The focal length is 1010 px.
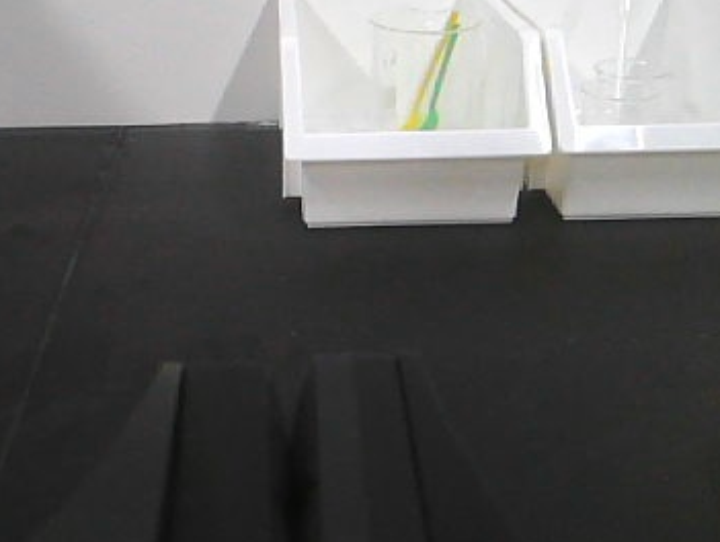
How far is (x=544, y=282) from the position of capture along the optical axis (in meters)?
0.566

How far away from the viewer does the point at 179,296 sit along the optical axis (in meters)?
0.545

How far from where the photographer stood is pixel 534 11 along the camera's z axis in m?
0.775

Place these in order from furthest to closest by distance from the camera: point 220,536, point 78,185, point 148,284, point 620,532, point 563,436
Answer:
point 78,185 → point 148,284 → point 563,436 → point 620,532 → point 220,536

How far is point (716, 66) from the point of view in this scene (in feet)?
2.298

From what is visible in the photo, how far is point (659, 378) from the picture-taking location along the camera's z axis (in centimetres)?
48.3

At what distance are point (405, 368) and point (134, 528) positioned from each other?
0.119 ft

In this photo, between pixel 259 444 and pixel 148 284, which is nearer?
pixel 259 444

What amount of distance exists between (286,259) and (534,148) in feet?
0.513

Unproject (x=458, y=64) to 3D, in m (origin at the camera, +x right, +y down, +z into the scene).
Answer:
(0.068, -0.141, 0.691)

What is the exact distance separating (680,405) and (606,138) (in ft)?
0.613

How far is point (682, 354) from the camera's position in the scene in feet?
1.655

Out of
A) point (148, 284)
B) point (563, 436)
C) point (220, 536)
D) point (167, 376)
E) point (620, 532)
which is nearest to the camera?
point (220, 536)

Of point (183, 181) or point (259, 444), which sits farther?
point (183, 181)

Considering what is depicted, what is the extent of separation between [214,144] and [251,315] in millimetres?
257

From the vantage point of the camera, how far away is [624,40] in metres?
0.793

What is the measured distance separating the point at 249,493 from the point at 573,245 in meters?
0.536

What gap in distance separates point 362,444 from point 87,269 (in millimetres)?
500

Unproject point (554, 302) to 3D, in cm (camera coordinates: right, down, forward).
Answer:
(10.2, 1.6, 54.7)

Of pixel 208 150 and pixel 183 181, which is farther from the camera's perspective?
pixel 208 150

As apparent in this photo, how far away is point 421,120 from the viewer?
2.372 feet

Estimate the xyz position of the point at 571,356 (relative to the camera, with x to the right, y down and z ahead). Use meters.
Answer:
(0.101, 0.040, 0.501)

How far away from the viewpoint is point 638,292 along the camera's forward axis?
0.558 metres
